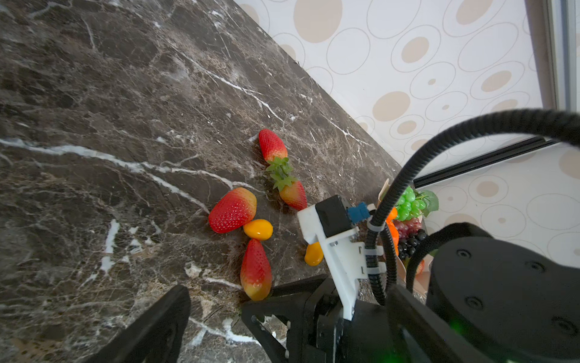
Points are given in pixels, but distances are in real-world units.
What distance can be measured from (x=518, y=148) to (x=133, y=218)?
106.4 centimetres

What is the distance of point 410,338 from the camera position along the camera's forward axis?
0.261ft

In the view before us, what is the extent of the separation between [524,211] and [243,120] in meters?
0.91

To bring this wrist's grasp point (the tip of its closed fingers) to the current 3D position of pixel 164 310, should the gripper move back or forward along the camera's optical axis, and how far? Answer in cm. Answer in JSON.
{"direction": "back", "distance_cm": 1.8}

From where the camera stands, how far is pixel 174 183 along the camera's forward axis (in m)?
0.22

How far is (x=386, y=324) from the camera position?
15.5 cm

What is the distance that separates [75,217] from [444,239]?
27.7cm

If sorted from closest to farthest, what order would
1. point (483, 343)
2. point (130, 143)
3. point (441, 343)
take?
point (441, 343) → point (483, 343) → point (130, 143)

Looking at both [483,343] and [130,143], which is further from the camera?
[130,143]

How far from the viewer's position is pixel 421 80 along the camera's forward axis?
0.55m

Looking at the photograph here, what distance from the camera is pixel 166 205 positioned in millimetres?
207

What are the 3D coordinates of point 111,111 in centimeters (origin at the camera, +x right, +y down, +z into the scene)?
(-17.6, -6.5, 20.3)

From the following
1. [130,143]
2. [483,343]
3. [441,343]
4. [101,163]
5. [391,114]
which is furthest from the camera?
[391,114]

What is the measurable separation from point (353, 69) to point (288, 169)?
1.273ft

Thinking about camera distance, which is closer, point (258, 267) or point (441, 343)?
point (441, 343)

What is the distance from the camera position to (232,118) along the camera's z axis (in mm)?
306

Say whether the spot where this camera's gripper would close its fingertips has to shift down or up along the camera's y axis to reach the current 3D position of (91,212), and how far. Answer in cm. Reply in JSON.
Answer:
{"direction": "up", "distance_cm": 2.6}

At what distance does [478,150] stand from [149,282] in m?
1.01

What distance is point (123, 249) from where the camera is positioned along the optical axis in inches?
6.85

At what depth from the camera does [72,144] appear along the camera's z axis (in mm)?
175

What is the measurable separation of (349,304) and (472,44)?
630mm

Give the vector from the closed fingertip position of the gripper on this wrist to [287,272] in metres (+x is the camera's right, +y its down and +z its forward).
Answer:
(0.000, 0.066, 0.184)

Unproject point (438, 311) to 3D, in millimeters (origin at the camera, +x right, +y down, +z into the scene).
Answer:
(79, 64, 106)

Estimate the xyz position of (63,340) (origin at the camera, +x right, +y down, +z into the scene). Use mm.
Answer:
(-153, 102, 138)

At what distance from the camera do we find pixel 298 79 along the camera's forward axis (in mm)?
485

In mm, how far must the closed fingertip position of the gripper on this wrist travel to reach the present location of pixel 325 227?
97

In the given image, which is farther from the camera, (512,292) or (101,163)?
(101,163)
